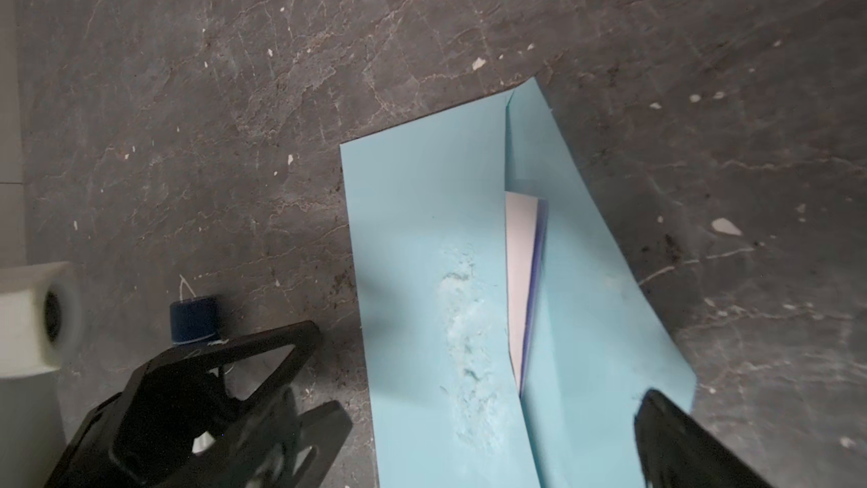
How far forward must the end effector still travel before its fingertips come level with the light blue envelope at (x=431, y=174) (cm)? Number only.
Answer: 10.6
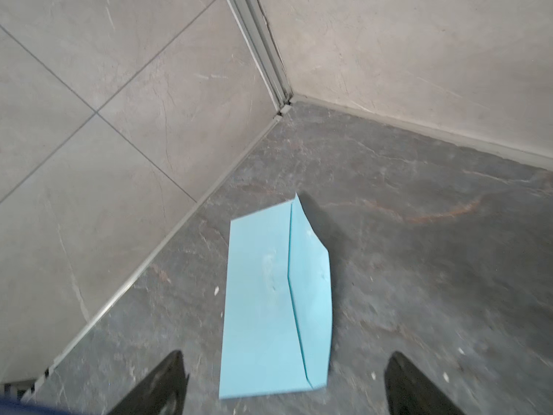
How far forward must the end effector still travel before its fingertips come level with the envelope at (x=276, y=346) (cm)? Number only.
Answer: 12.2
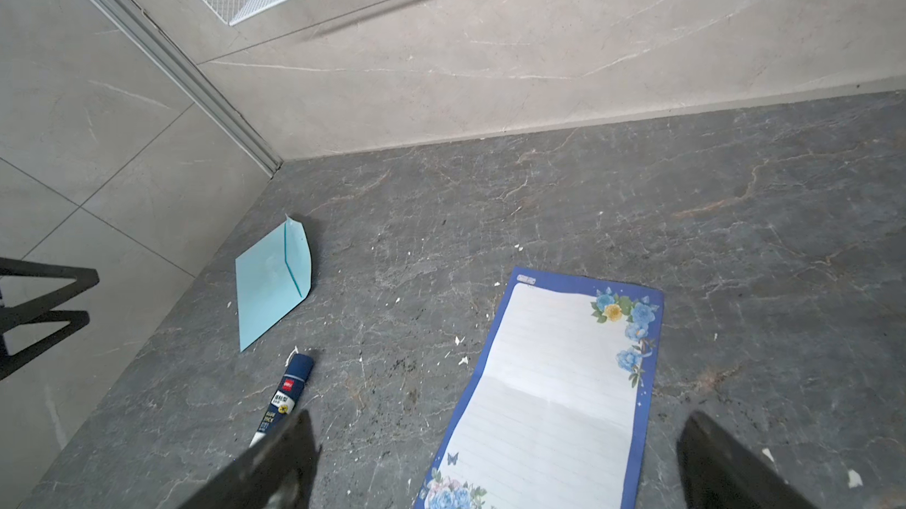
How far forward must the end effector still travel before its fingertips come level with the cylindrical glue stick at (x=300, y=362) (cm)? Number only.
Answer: 26.8
